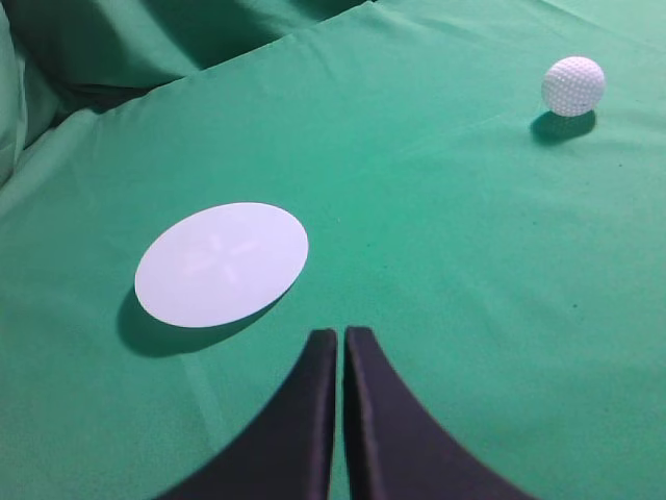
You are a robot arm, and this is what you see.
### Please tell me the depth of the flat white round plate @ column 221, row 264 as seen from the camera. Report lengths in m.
The camera is 0.339 m from the flat white round plate @ column 221, row 264.

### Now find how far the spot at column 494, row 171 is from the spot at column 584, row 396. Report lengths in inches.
6.5 in

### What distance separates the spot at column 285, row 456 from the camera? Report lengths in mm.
Somewhere near 69 mm.

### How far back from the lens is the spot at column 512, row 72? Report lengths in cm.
It's 42.8 cm away.

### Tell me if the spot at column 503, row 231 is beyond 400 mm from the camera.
no

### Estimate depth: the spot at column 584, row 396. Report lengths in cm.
It's roughly 21.3 cm from the lens.

